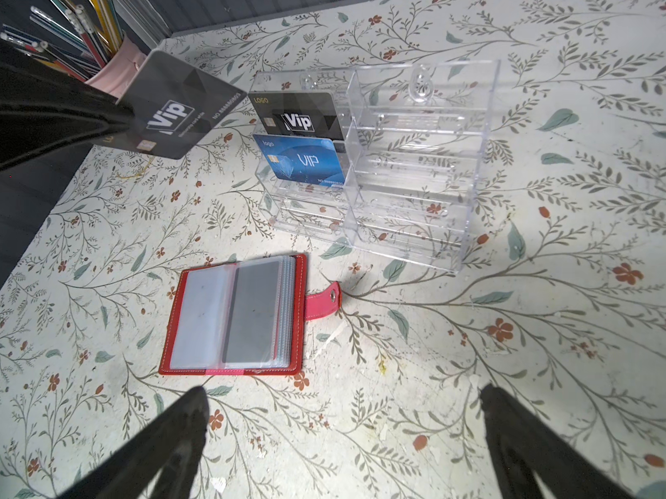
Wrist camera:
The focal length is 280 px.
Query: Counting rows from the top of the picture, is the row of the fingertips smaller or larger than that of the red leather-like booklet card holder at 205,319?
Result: larger
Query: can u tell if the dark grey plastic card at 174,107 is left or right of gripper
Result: left
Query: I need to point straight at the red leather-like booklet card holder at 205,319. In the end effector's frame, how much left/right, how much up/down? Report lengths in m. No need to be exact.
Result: 0.15 left, 0.10 down
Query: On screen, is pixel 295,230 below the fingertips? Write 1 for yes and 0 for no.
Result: 0
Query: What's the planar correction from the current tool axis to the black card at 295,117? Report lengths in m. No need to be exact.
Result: 0.05 left, 0.07 up
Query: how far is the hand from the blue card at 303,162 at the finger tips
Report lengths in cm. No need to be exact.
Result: 21
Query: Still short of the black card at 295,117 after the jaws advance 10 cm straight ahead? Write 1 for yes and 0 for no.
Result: 1
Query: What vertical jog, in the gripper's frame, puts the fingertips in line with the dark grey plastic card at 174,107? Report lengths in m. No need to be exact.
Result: 0.08 up
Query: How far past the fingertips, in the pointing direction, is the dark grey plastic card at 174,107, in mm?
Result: 102
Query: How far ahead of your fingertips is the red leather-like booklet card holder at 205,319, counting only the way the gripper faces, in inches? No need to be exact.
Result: 6
